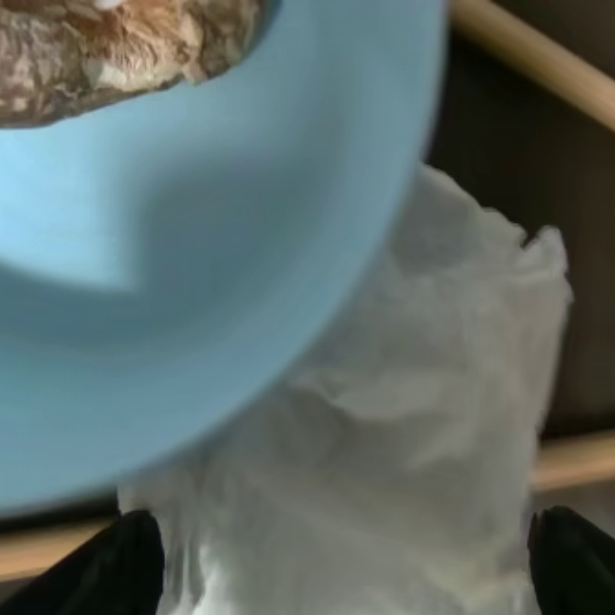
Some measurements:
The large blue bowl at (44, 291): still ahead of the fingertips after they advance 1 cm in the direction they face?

yes

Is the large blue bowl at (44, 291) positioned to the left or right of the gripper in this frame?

left

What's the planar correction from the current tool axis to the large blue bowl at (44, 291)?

left: 5.5 cm and up: 3.1 cm

